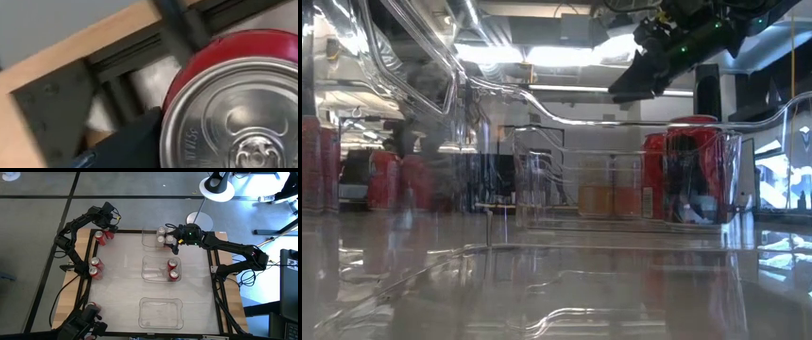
Work out how far the red can at x=262, y=150 is from the camera's viewpoint.
8.7 centimetres.
Work out how far point x=269, y=115 is from the camera's viewpoint.
8.6 centimetres.
Work out how far point x=222, y=10 is from the camera's viewpoint.
18.9 centimetres.
